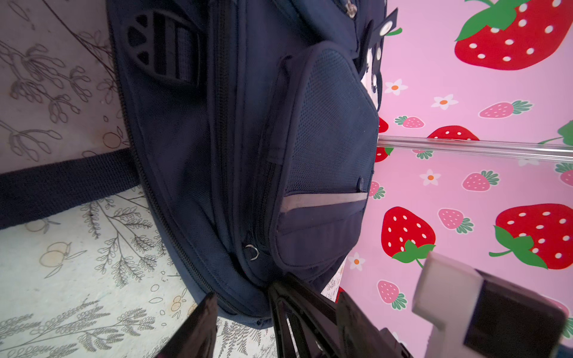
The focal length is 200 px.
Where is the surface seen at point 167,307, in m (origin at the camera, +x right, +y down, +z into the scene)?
(-0.097, 0.098, 0.175)

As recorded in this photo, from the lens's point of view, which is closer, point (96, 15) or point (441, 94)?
point (96, 15)

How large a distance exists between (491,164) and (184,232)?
953 mm

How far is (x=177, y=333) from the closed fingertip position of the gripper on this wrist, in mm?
45

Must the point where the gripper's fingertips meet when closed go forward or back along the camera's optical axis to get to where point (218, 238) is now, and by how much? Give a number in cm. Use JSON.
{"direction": "forward", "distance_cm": 4.2}

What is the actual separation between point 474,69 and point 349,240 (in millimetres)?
575

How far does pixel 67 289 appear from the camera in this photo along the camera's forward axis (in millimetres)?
119

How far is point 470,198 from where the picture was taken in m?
0.67

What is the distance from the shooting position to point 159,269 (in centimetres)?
16.3

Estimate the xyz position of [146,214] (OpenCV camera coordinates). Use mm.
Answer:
(-97, 19, 147)

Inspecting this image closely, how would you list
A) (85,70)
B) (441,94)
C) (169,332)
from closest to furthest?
1. (85,70)
2. (169,332)
3. (441,94)

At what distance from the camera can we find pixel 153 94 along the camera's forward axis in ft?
0.38

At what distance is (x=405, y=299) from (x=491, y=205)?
39.3 cm

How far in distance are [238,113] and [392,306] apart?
2.640 ft

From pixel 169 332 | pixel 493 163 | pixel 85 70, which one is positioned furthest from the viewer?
pixel 493 163

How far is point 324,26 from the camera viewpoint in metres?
0.16

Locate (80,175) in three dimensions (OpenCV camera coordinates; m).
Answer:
(-0.110, -0.007, 0.110)

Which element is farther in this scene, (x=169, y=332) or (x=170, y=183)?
(x=169, y=332)

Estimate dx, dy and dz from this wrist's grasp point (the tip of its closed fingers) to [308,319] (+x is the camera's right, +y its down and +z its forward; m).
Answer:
(0.018, 0.019, 0.019)

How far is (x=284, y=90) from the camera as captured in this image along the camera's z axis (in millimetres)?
124

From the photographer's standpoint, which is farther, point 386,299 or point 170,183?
point 386,299

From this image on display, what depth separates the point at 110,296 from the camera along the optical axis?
0.454 ft

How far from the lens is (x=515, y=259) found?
0.57 meters

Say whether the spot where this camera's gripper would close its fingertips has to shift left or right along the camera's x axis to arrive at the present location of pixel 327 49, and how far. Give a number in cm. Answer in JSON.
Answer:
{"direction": "right", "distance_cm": 3.2}

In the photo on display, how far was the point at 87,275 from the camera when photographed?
0.13m

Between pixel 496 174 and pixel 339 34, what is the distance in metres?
0.82

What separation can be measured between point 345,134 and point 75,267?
8.37 inches
